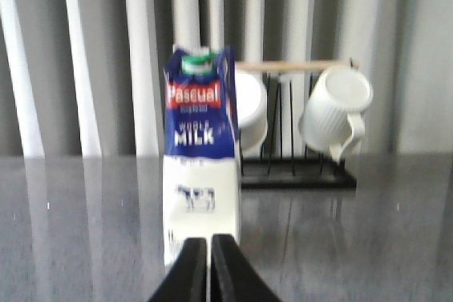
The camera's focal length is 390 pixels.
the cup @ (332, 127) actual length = 12.3 cm.
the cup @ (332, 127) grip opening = 8.6 cm.
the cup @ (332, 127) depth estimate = 54.7 cm.
